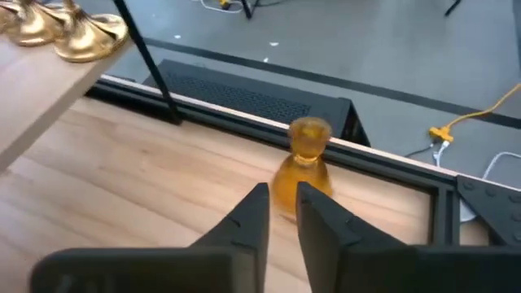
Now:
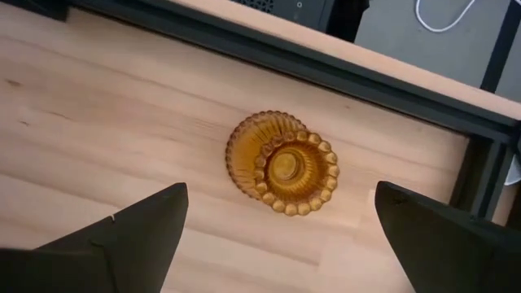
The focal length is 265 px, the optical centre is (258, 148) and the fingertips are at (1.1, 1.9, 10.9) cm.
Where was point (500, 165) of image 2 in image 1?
[451, 205]
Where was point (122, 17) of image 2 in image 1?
[216, 124]
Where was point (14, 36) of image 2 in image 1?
[153, 131]
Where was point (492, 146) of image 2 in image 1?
[440, 191]
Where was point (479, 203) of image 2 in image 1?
[442, 236]
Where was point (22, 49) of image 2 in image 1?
[154, 136]
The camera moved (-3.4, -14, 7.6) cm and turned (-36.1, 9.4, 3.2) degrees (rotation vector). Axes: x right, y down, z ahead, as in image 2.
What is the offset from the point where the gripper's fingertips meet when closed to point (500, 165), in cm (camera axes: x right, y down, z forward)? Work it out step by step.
Same point in image 1: (451, 205)
Lens distortion: small
With the camera's turn undone = (451, 205) rotated by (36.1, -9.4, -3.2) degrees = (400, 23)
Disparity in y = 23 − 165 = -142 px
Pixels from centre = 23 − 148 = -125 px
Depth = (focal length × move down − pixels from centre × move ahead) / disparity = (265 × (-14) − (-125) × 7.6) / (-142) = (-3710 − (-950)) / (-142) = -2760 / (-142) = 19.4 cm
Right of the camera ≈ 18.0 cm
Down from the camera ≈ 1.3 cm
From the fingertips = (right, down, depth) − fingertips = (18.0, 1.3, 19.4) − (1.1, 1.9, 10.9) = (16.9, -0.6, 8.5) cm
Between the fingers? no
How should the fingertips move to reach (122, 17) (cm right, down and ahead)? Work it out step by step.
Same point in image 1: (216, 124)
Lens distortion: small
With the camera's turn undone = (216, 124) rotated by (36.1, -9.4, -3.2) degrees = (138, -87)
Disparity in y = -87 − 17 = -104 px
Pixels from centre = -87 − 148 = -235 px
Depth = (focal length × move down − pixels from centre × move ahead) / disparity = (265 × (-14) − (-235) × 7.6) / (-104) = (-3710 − (-1786)) / (-104) = -1924 / (-104) = 18.5 cm
Right of the camera = (x − centre x) × depth / focal length = (122 − 258) × 18.5 / 265 = -9.5 cm
Down from the camera = (y − centre y) × depth / focal length = (17 − 148) × 18.5 / 265 = -9.1 cm
From the fingertips = (right, down, depth) − fingertips = (-9.5, -9.1, 18.5) − (1.1, 1.9, 10.9) = (-10.6, -11.0, 7.6) cm
Between the fingers? no
